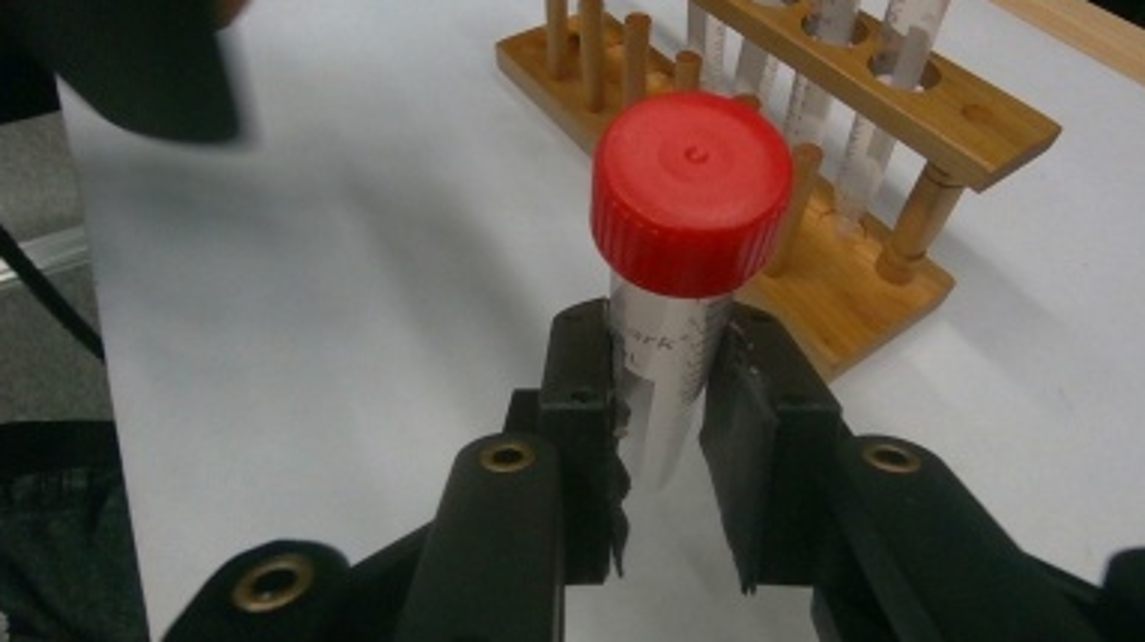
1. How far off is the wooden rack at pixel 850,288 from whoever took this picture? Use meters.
Roughly 0.244 meters.
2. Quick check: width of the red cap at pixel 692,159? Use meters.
I'd say 0.017 meters.
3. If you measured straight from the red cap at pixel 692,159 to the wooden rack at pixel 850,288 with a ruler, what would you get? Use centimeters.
Estimated: 20.7 centimeters.
